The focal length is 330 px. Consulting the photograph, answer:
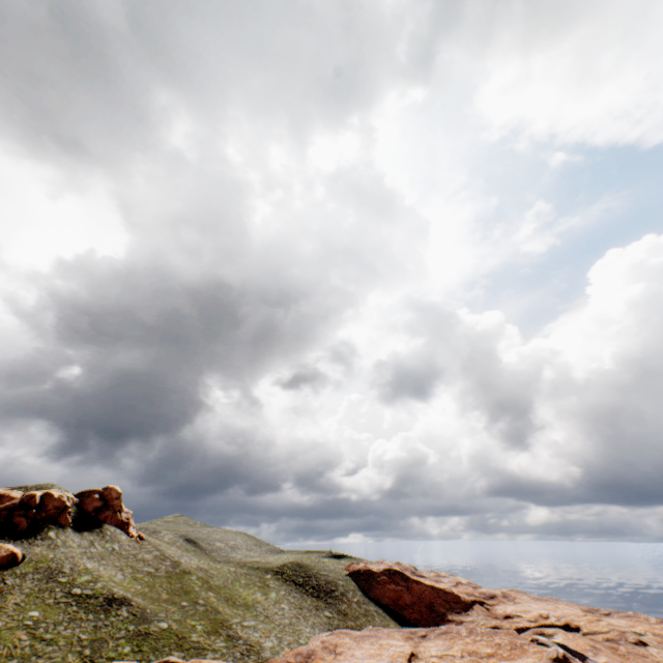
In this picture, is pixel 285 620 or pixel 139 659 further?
pixel 285 620

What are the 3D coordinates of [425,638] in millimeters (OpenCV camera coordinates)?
(14583, 47776, 51562)

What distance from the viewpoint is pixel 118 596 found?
45344mm

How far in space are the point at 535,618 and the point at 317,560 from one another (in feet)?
143

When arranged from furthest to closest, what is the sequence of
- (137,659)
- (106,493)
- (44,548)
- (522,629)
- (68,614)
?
(106,493)
(522,629)
(44,548)
(68,614)
(137,659)

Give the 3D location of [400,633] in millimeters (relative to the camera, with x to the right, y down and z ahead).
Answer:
(10891, 47739, 52406)

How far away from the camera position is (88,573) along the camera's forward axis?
4841 centimetres

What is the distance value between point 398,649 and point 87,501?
197 feet

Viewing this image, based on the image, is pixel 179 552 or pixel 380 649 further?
pixel 179 552

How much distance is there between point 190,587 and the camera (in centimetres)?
5403

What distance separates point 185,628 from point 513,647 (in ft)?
150

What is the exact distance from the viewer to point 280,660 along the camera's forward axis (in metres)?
40.9

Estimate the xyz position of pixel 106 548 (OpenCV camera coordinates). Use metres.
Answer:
(-38.83, 37.40, 57.12)

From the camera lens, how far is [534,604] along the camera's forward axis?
70.9 meters

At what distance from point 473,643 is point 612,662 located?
58.6ft

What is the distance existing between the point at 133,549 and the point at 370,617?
146 feet

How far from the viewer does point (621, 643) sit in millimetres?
51594

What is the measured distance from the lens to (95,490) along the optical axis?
6606 centimetres

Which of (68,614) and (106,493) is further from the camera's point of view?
(106,493)

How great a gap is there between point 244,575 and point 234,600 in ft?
36.8

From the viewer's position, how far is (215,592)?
55.1 m

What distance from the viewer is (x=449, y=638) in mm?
50812

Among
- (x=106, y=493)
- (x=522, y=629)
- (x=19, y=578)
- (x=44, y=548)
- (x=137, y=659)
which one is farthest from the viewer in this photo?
(x=106, y=493)
